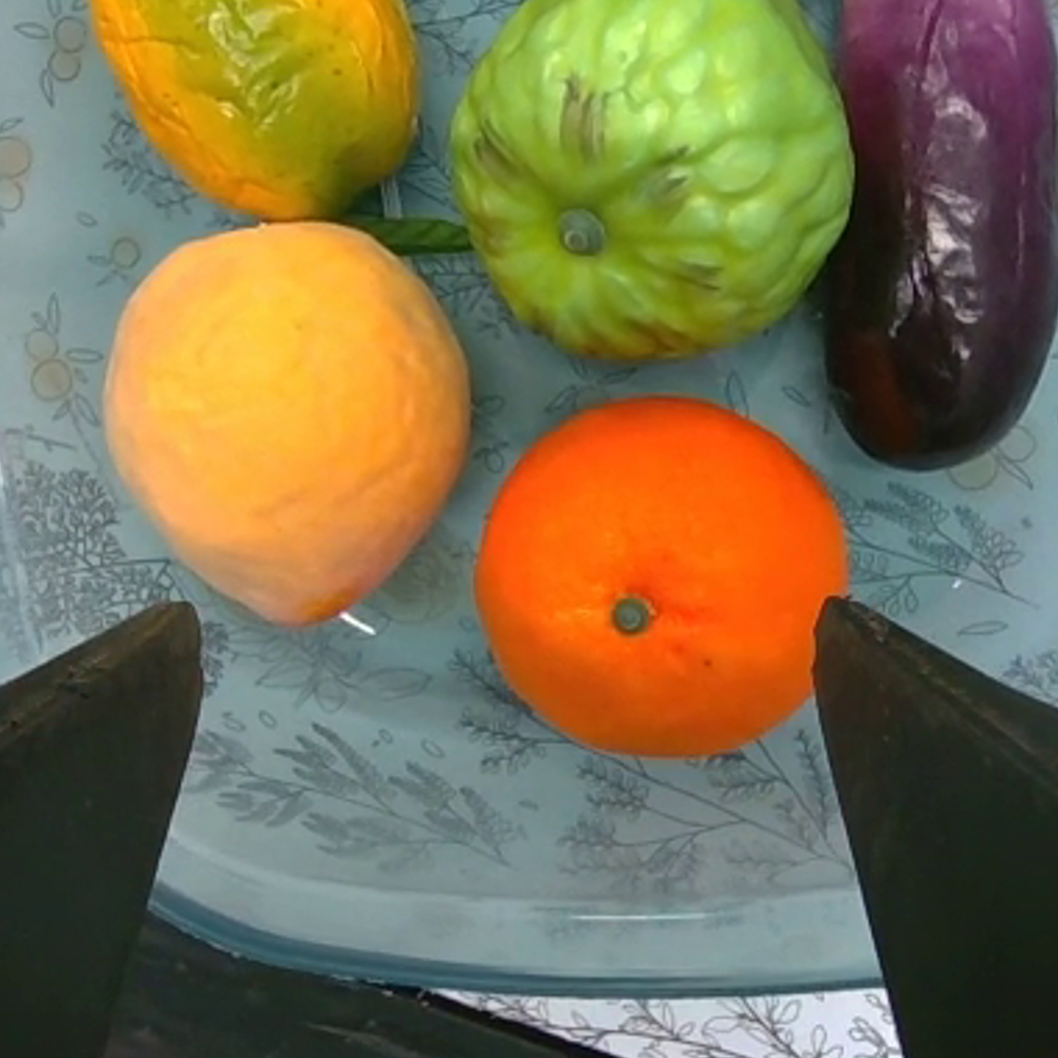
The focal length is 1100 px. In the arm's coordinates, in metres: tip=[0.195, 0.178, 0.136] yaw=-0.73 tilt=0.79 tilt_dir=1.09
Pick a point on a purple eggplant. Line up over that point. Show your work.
Purple eggplant: pixel (945, 265)
Spot straight below the gripper: (578, 562)
Error right in the image ≈ 0.064 m
Error up in the image ≈ 0.055 m
Image right, in the arm's axes = (cos(yaw), sin(yaw)) = (cos(-0.73), sin(-0.73)) = (0.745, -0.667)
Image up, in the arm's axes = (-sin(yaw), cos(yaw)) = (0.667, 0.745)
Move = error right · image right + error up · image up = 0.064 · (0.745, -0.667) + 0.055 · (0.667, 0.745) = (0.084, -0.002) m
New position = tip + move = (0.195, 0.178) + (0.084, -0.002) = (0.279, 0.176) m
Length of the move = √(0.084² + (-0.002)²) = 0.084 m
Lined up already (within 0.02 m)? 0.084 ≥ 0.02, so no
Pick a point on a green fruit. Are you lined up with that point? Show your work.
Green fruit: pixel (655, 168)
Spot straight below the gripper: (578, 562)
Error right in the image ≈ 0.014 m
Error up in the image ≈ 0.068 m
Image right, in the arm's axes = (cos(yaw), sin(yaw)) = (cos(-0.73), sin(-0.73)) = (0.745, -0.667)
Image up, in the arm's axes = (-sin(yaw), cos(yaw)) = (0.667, 0.745)
Move = error right · image right + error up · image up = 0.014 · (0.745, -0.667) + 0.068 · (0.667, 0.745) = (0.056, 0.041) m
New position = tip + move = (0.195, 0.178) + (0.056, 0.041) = (0.251, 0.219) m
Length of the move = √(0.056² + 0.041²) = 0.069 m
Lined up (within 0.02 m)? 0.069 ≥ 0.02, so no
